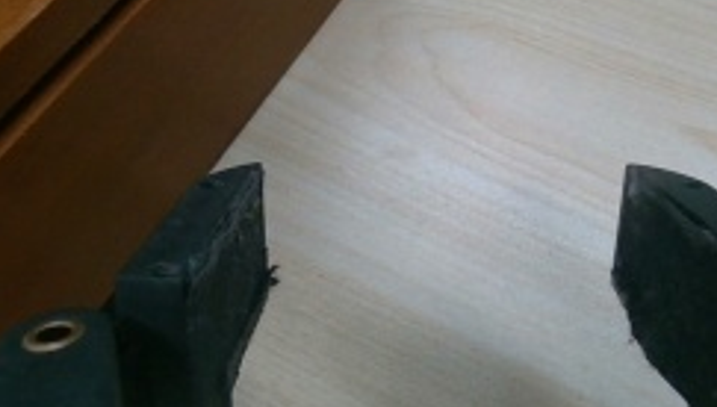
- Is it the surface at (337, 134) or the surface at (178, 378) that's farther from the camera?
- The surface at (337, 134) lies farther out.
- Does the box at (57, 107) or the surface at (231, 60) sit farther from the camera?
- Farther: the surface at (231, 60)
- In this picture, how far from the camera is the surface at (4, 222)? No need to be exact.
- Around 105 mm.
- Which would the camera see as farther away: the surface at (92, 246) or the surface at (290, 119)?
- My answer is the surface at (290, 119).
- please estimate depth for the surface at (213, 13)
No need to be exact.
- The depth is 129 mm.
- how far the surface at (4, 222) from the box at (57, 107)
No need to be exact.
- Estimated: 20 mm.
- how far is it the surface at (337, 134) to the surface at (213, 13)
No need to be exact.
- Just about 43 mm.
